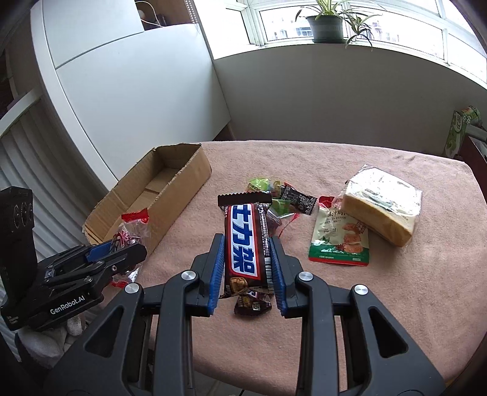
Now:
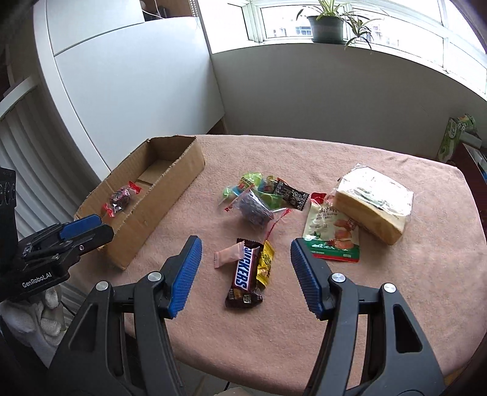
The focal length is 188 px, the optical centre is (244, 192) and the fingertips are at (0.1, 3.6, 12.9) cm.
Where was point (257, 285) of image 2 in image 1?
[266, 292]
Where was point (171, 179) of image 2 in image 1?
[177, 187]
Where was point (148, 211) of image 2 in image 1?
[155, 220]
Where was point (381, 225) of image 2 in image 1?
[390, 227]
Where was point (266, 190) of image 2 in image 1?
[274, 195]
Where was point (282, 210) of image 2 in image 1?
[290, 215]
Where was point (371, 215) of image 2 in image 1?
[380, 217]
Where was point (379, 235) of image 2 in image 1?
[389, 237]
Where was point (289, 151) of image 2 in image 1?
[296, 154]
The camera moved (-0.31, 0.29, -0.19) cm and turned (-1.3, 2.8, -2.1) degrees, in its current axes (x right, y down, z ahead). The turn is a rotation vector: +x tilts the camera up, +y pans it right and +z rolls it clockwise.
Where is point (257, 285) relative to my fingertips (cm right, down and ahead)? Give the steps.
Same point in image 1: (266, 292)
Lens distortion: too large to triangulate
Estimated depth ≈ 18.1 cm
Right of the camera ≈ 1.4 cm
Down from the camera ≈ 9.8 cm
Offset = (right, down, depth) - fingertips = (1.4, 9.8, 18.1) - (0.1, 3.6, 12.9) = (1.3, 6.2, 5.2) cm
Would closing now pinch that exact spot? no
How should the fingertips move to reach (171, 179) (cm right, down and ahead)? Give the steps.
Same point in image 1: (177, 187)
Lens distortion: small
Corrected for the turn = (177, 187) rotated by (1.3, -2.8, 2.1) degrees = (167, 180)
Parallax in x = 167 - 171 = -4 px, too small to triangulate
Estimated depth ≈ 28.0 cm
Right of the camera ≈ -11.6 cm
Down from the camera ≈ -2.0 cm
Offset = (right, down, depth) - fingertips = (-11.6, -2.0, 28.0) - (0.1, 3.6, 12.9) = (-11.7, -5.6, 15.1) cm
Would closing now pinch that exact spot? no
